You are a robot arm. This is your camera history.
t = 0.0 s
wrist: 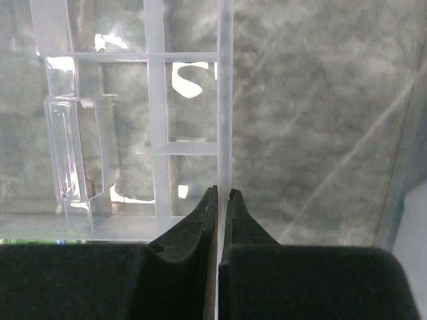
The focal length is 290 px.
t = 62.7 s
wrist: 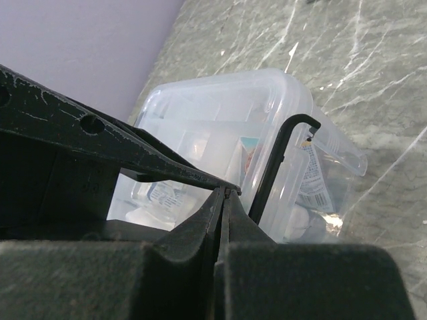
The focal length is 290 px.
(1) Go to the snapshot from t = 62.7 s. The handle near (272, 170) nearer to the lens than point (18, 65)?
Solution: Yep
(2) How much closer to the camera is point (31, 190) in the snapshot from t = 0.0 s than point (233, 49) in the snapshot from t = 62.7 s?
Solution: 32.4 centimetres
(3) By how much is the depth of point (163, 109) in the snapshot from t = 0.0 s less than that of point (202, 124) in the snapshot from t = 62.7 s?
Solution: 6.8 centimetres
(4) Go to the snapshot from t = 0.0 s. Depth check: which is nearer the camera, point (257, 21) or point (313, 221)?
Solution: Point (257, 21)
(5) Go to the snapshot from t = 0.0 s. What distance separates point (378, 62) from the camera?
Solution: Roughly 15.2 centimetres
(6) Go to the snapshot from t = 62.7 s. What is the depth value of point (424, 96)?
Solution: Roughly 23.4 centimetres
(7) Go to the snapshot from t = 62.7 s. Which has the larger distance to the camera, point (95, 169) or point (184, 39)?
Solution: Point (184, 39)
